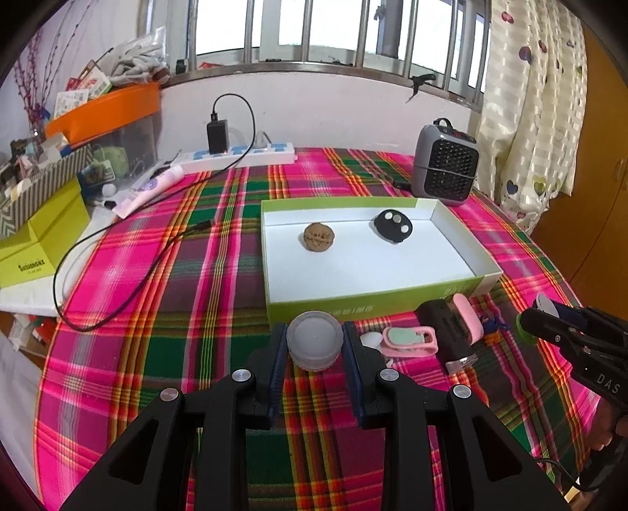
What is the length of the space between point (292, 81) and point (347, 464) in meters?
0.666

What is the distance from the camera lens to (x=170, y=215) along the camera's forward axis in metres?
0.294

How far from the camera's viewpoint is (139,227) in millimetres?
271

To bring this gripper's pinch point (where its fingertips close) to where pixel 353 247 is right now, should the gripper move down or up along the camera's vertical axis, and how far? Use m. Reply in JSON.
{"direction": "up", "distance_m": 0.057}

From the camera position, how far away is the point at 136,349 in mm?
156

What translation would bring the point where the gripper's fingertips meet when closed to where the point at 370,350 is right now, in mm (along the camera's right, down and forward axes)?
(24, 0, -36)

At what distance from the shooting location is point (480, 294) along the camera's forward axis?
0.714 ft

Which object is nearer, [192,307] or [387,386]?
[387,386]

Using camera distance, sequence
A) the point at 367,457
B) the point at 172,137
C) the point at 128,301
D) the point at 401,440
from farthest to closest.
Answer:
the point at 172,137
the point at 128,301
the point at 367,457
the point at 401,440

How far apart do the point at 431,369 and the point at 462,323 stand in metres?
0.047

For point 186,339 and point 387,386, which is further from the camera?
point 186,339

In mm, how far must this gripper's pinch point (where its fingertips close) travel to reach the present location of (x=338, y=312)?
51

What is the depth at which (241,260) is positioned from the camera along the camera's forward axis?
0.786 ft

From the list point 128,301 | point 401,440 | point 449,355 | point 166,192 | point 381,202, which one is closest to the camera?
point 401,440

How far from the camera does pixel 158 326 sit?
0.574 feet

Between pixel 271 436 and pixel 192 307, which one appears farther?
pixel 192 307

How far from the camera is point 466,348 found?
0.514ft

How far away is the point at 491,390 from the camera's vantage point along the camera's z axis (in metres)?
0.145

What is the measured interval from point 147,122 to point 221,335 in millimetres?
539

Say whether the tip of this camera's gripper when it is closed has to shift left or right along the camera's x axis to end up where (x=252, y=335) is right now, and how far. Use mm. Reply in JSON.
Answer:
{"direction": "left", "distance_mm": 48}

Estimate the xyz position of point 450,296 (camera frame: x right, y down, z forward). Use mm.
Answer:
(127, 27, 199)

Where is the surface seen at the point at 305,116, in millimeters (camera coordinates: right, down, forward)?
(-22, -376, 521)

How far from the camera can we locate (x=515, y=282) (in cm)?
24.0

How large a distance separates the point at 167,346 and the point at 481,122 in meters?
0.878

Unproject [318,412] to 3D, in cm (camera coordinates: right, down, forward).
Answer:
(0.3, 9.6, 14.1)

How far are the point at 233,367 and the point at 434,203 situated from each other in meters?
0.314

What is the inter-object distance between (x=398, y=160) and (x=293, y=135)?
27.1cm
